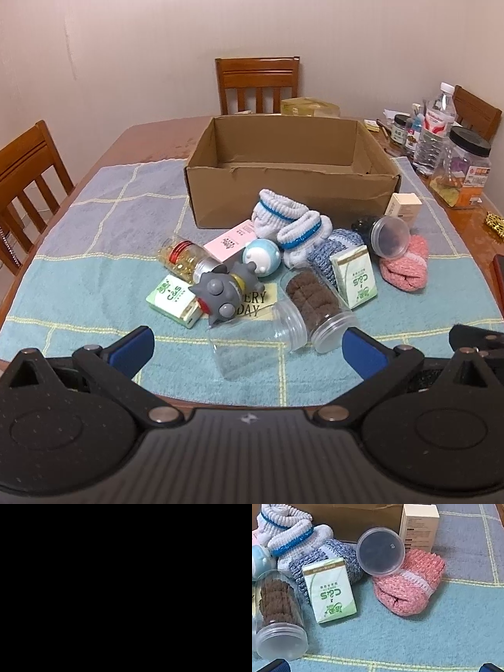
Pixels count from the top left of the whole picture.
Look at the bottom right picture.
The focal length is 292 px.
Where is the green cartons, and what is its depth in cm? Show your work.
Location: (333, 590)
Edge pixels: (322, 561), (337, 619)
Apparent size = √((337 - 322)² + (619 - 561)²) = 60 px
Actual size ≈ 6.5 cm
Depth = focal length · actual size / apparent size = 292 · 6.5 / 60 = 31.6 cm
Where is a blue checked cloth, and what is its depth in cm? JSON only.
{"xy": [435, 641], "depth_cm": 31.3}
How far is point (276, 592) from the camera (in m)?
0.30
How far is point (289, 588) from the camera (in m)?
0.31
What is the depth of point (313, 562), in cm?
32.5
